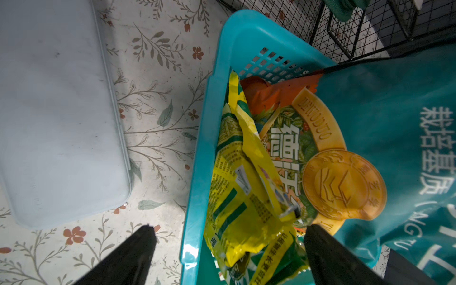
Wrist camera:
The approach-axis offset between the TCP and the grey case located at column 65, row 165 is 58 millimeters.
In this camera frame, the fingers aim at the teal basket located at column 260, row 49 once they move up.
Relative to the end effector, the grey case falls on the left.
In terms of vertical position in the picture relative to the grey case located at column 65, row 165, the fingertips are further down.
